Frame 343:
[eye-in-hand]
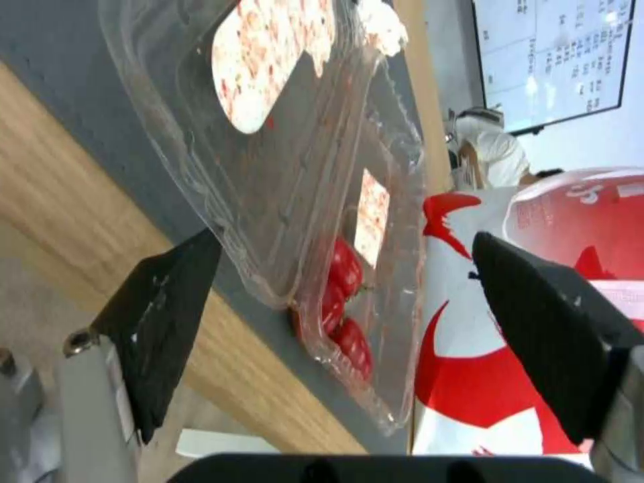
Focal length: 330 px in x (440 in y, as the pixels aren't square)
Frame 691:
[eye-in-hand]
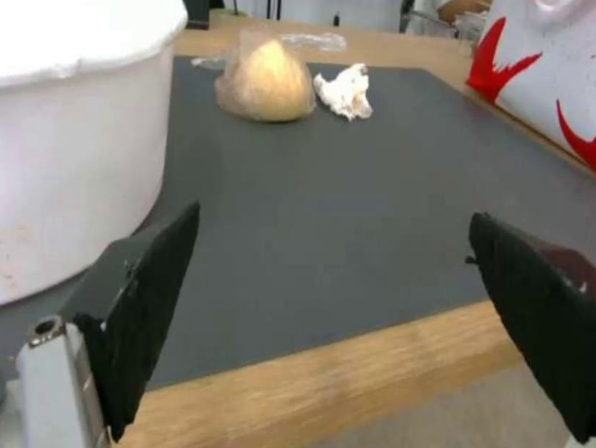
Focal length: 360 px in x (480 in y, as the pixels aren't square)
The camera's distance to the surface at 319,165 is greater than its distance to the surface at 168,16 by 8.7 centimetres.
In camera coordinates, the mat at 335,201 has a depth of 27.3 centimetres.
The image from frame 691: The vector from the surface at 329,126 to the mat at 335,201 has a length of 11.6 centimetres.
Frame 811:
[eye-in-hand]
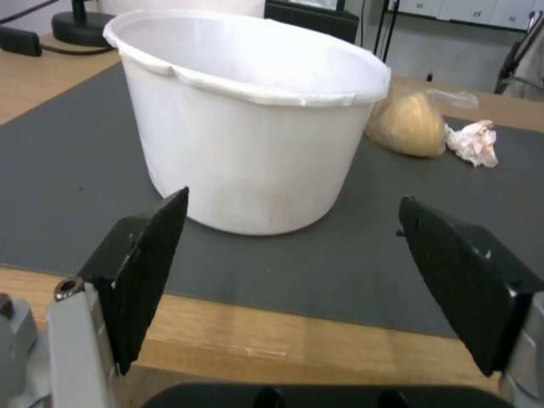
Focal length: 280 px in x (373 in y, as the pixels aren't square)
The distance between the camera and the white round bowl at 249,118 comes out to 14.0 centimetres.
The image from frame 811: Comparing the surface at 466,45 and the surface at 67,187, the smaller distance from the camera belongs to the surface at 67,187.
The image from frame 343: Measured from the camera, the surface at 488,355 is 33.0 centimetres away.
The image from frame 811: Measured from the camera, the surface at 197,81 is 12.8 centimetres away.
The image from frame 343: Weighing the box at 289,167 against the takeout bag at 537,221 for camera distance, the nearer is the box.
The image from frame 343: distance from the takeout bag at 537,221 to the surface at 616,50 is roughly 309.2 centimetres
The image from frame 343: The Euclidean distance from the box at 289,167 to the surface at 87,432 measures 14.0 centimetres.
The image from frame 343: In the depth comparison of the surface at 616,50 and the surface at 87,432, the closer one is the surface at 87,432.
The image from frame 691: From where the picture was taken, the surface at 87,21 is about 25.6 centimetres away.
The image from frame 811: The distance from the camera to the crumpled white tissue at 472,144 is 36.0 centimetres.
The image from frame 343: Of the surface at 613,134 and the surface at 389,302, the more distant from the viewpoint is the surface at 613,134.
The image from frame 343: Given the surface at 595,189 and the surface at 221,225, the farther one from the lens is the surface at 595,189.
